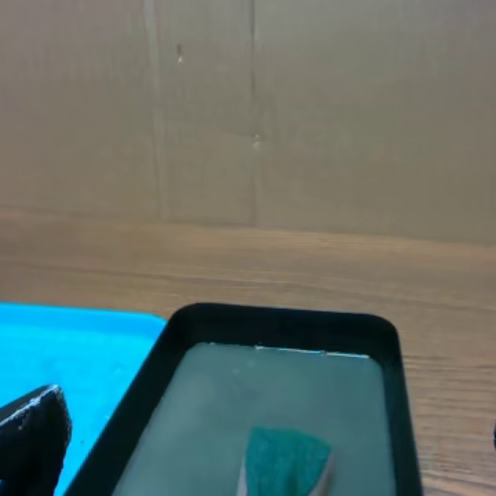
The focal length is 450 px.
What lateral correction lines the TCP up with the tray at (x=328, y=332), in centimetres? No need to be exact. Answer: right: 4
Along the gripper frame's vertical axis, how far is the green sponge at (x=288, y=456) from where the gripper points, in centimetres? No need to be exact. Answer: down: 17
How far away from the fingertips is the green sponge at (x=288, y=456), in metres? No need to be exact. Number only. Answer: 0.21
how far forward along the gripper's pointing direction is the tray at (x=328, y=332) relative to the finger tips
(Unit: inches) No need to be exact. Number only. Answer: 10
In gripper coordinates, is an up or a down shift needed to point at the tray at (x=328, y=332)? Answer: down
